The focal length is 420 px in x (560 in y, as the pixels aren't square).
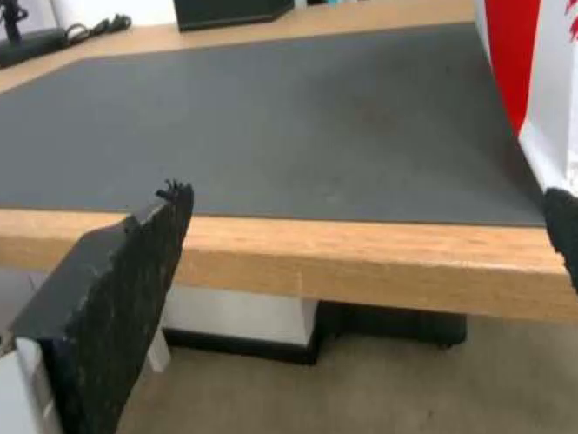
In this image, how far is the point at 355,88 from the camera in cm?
42.8

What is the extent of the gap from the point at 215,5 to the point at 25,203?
515mm

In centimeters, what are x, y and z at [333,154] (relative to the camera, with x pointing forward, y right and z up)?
(32.7, 3.5, 3.7)

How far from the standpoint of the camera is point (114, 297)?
89 mm

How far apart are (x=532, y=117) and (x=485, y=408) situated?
0.96 meters

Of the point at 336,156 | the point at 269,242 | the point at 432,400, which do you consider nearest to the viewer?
the point at 269,242

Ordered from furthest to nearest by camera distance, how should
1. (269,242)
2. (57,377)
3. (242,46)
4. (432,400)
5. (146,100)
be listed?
(432,400), (242,46), (146,100), (269,242), (57,377)

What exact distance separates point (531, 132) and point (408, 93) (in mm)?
179

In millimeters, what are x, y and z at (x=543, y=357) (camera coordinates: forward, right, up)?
(1077, 684, -285)

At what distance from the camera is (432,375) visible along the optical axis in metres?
1.12

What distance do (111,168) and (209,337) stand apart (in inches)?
39.88

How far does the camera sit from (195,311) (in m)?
1.35

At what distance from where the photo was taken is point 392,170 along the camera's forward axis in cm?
29.2

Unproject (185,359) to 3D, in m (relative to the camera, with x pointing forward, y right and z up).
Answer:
(1.372, -0.314, -0.330)

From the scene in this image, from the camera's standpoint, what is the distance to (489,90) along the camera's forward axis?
1.174 ft

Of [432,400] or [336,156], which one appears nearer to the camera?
[336,156]

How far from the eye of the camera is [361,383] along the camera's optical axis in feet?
3.81

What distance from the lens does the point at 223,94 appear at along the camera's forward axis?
0.49 m

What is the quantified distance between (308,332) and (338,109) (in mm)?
907

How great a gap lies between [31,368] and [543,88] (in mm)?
226

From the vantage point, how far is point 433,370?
44.57 inches

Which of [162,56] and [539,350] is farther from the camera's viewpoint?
[539,350]

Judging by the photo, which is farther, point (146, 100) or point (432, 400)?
point (432, 400)
